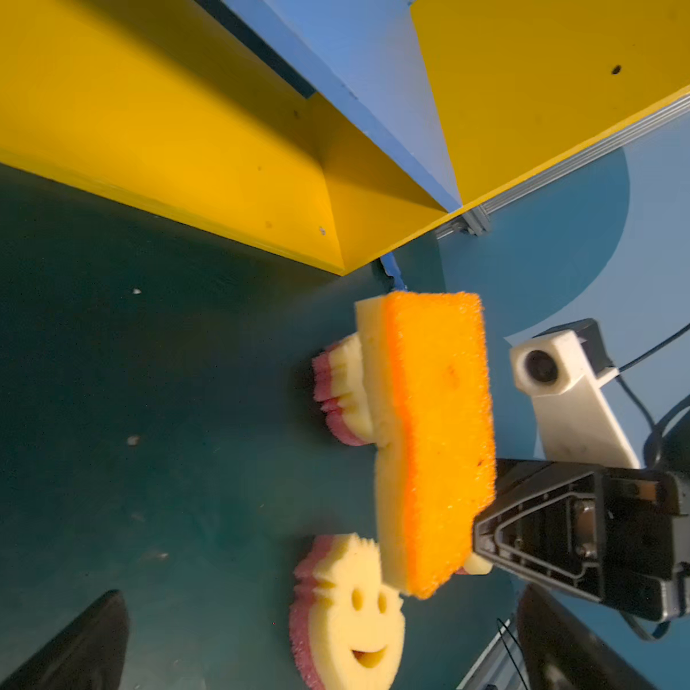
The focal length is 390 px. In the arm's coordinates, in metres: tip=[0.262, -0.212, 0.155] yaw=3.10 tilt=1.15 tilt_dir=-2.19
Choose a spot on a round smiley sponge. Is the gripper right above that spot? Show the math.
Round smiley sponge: at (344, 614)
Going straight down, the gripper lands at: (72, 591)
Offset right in the picture: about 0.159 m
Offset up in the picture: about -0.019 m
Picture right, in the arm's axes = (cos(yaw), sin(yaw)) = (cos(3.10), sin(3.10)) = (-0.999, 0.042)
Picture up, in the arm's axes = (-sin(yaw), cos(yaw)) = (-0.042, -0.999)
Move = offset right * picture right + offset up * picture up = 0.159 * (-0.999, 0.042) + (-0.019) * (-0.042, -0.999) = (-0.158, 0.026) m
New position = tip + move = (0.262, -0.212) + (-0.158, 0.026) = (0.104, -0.186) m
Distance to move = sqrt((-0.158)^2 + 0.026^2) = 0.160 m
Lined up (within 0.02 m)? 0.160 >= 0.02, so no
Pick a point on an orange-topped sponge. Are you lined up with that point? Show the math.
Orange-topped sponge: at (424, 355)
Going straight down, the gripper lands at: (72, 591)
Offset right in the picture: about 0.056 m
Offset up in the picture: about 0.082 m
Picture right, in the arm's axes = (cos(yaw), sin(yaw)) = (cos(3.10), sin(3.10)) = (-0.999, 0.042)
Picture up, in the arm's axes = (-sin(yaw), cos(yaw)) = (-0.042, -0.999)
Move = offset right * picture right + offset up * picture up = 0.056 * (-0.999, 0.042) + 0.082 * (-0.042, -0.999) = (-0.059, -0.080) m
New position = tip + move = (0.262, -0.212) + (-0.059, -0.080) = (0.203, -0.292) m
Distance to move = sqrt((-0.059)^2 + (-0.080)^2) = 0.099 m
Lined up (within 0.02 m)? 0.099 >= 0.02, so no
